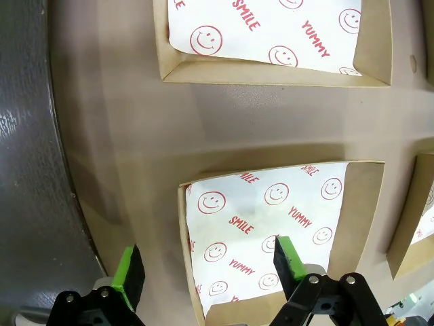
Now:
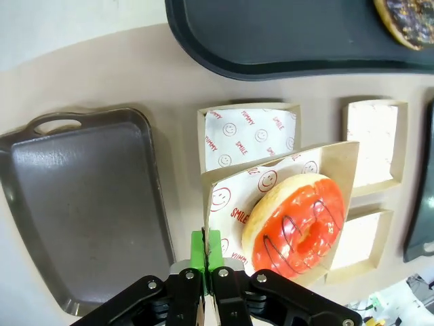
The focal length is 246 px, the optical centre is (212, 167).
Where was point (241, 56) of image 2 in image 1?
out of view
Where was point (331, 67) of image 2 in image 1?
out of view
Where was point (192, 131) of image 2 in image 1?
out of view
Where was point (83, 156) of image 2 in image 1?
out of view
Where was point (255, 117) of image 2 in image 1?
out of view
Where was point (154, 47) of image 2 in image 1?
out of view
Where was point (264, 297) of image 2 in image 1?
on the gripper
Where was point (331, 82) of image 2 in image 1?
out of view
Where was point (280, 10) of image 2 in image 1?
out of view
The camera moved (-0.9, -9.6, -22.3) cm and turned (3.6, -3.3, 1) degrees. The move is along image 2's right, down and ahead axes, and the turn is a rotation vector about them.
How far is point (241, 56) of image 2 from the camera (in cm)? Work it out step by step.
Match in image 1: out of view, so can't triangulate
Depth ≈ 29.9 cm
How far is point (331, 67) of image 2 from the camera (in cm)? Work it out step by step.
Match in image 1: out of view, so can't triangulate
Depth ≈ 30.3 cm
